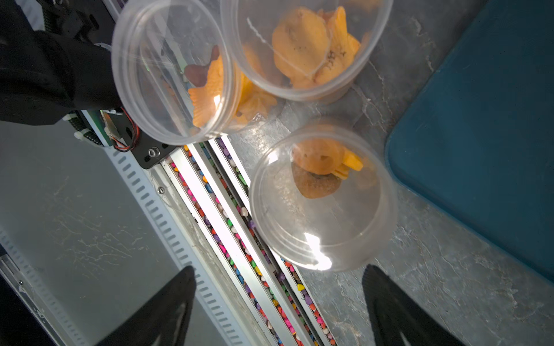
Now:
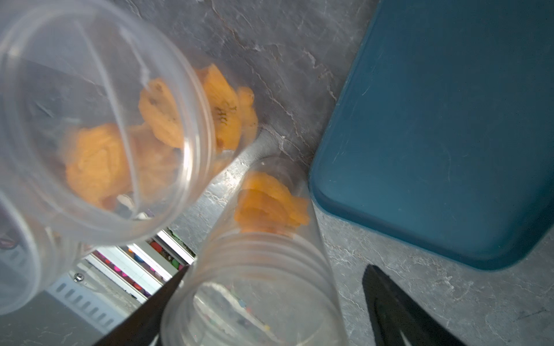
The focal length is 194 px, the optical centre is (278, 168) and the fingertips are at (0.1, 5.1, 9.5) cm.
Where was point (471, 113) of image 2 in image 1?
out of view
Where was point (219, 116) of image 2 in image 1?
[328, 59]
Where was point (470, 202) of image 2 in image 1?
out of view
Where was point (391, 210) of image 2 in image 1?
[465, 196]
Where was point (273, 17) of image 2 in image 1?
out of view
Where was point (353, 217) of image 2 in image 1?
[421, 192]
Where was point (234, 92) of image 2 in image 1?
[348, 38]
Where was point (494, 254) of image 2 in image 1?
out of view
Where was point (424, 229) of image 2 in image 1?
[498, 227]
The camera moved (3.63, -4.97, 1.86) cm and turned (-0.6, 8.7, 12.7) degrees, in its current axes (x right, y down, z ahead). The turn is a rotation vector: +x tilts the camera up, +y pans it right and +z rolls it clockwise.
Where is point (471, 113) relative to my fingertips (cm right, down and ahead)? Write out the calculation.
In image 1: out of view, so can't triangulate
Depth by eye ≈ 15.9 cm
Right of the camera ≈ 15.8 cm
Down from the camera ≈ -4.2 cm
Offset = (right, down, depth) - fingertips = (15.8, -4.2, 15.9) - (0.1, 5.1, 9.5) = (15.7, -9.3, 6.4) cm
Between the fingers? no
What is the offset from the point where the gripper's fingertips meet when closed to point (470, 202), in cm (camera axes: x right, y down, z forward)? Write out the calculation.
In image 1: out of view, so can't triangulate
Depth by eye ≈ 18.1 cm
Right of the camera ≈ 18.0 cm
Down from the camera ≈ 3.0 cm
Offset = (right, down, depth) - fingertips = (18.0, 3.0, 18.1) - (0.1, 5.1, 9.5) = (17.9, -2.1, 8.6) cm
Between the fingers? no
